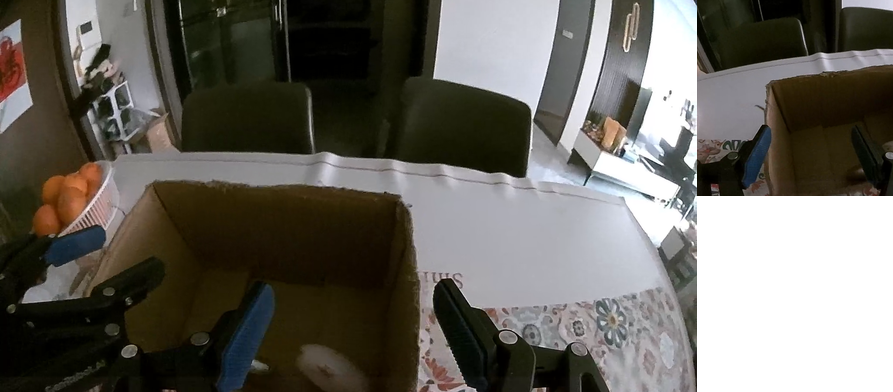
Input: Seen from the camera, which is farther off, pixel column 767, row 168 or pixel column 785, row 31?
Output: pixel column 785, row 31
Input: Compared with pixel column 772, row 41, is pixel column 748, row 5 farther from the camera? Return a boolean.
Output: true
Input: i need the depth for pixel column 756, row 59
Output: around 54.0 centimetres
